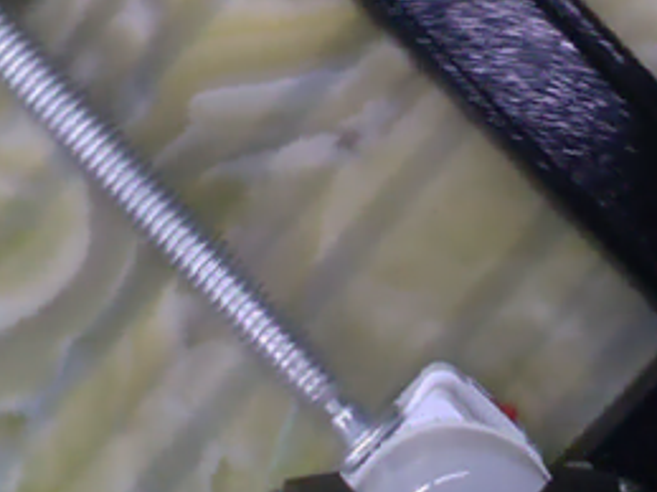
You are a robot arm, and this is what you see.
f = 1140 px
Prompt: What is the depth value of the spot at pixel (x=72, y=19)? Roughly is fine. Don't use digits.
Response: thirty-three centimetres

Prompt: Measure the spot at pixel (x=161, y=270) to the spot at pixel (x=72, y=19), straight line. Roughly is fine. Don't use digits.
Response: eight centimetres

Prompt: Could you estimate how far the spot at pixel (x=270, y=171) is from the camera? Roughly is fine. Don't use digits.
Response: thirty-three centimetres

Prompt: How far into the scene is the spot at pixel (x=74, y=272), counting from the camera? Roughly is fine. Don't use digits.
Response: thirty-four centimetres

